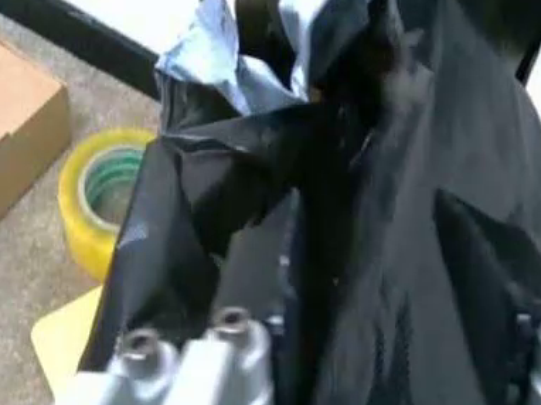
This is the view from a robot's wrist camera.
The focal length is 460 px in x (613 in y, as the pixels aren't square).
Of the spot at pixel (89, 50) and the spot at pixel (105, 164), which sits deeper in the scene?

The spot at pixel (89, 50).

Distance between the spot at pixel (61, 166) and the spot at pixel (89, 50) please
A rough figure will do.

0.13 metres.

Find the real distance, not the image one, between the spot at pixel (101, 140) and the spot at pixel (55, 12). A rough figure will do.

0.18 metres.

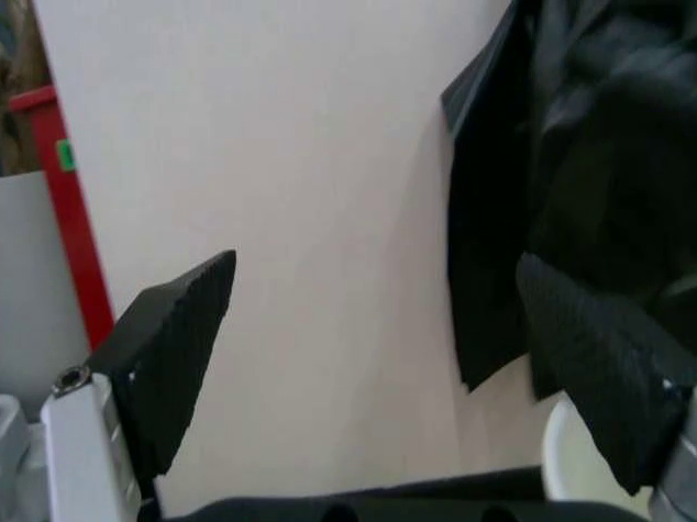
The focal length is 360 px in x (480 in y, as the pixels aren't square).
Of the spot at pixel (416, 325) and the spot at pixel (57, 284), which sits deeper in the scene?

The spot at pixel (57, 284).

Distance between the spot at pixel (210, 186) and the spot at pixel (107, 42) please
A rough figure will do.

0.18 metres.

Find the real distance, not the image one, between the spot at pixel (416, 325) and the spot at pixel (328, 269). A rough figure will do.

0.14 metres.

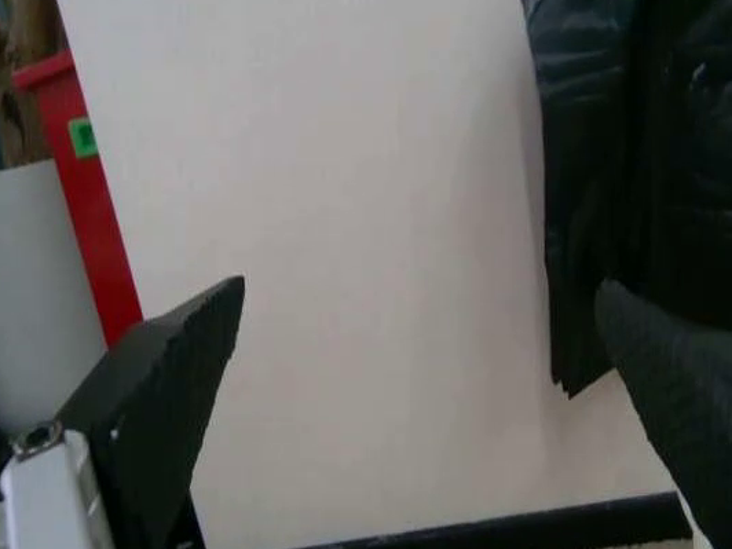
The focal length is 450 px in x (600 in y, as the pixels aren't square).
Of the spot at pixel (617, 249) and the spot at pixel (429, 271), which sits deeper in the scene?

The spot at pixel (429, 271).

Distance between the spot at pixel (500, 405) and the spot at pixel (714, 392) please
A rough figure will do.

0.49 metres.

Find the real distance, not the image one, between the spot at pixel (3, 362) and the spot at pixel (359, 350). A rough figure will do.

0.67 metres.

